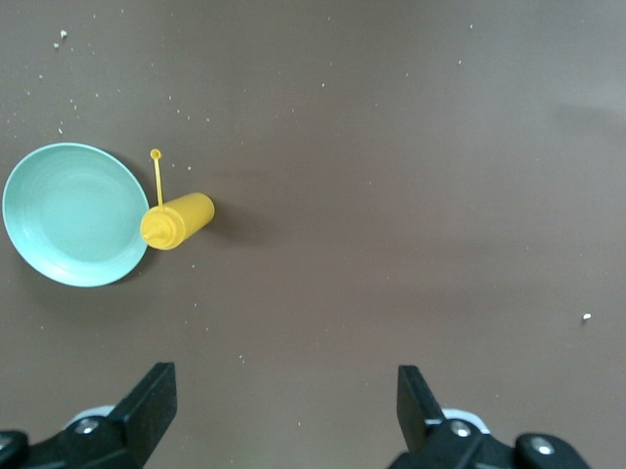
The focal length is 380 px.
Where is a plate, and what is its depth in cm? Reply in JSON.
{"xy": [74, 205], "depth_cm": 52.7}
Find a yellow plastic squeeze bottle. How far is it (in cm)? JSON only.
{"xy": [170, 222], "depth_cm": 39.2}
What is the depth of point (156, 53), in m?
0.493
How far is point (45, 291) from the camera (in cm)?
55.9
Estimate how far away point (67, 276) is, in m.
0.534
